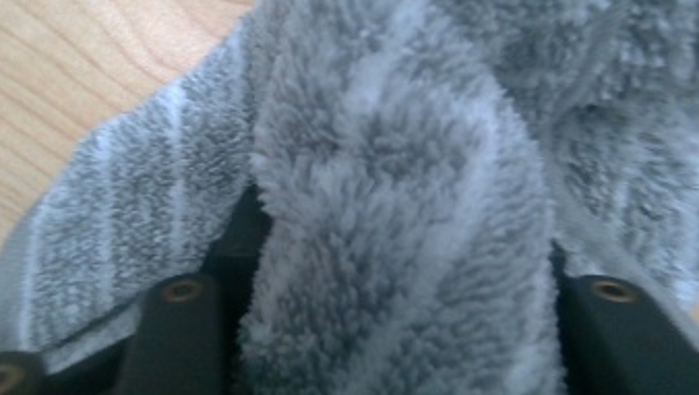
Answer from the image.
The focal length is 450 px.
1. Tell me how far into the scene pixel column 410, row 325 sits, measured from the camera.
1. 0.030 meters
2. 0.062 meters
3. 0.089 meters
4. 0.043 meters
2.
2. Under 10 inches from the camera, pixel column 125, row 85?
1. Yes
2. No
1.
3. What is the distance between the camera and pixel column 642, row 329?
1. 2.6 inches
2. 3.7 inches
1.
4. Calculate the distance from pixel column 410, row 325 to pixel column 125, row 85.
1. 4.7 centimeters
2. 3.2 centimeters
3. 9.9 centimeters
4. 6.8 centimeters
3.
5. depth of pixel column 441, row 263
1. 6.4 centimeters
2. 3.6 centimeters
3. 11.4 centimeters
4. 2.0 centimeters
1.
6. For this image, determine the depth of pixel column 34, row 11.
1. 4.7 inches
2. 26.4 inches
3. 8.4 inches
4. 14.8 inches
1.
